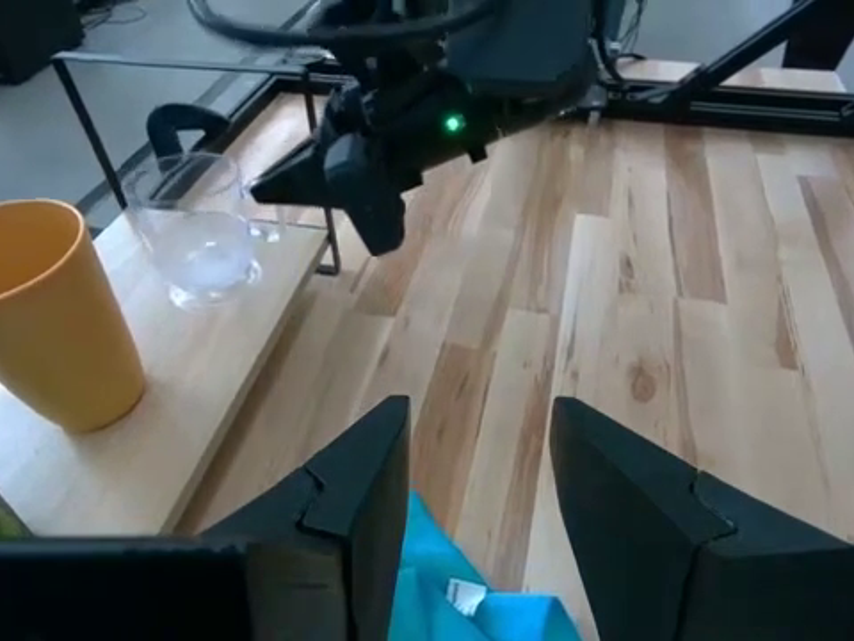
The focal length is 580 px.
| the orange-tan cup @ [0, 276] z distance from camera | 31.8 cm |
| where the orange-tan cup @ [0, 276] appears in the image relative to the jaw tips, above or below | above |
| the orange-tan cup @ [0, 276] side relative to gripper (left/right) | left |
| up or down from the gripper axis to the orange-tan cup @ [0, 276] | down |
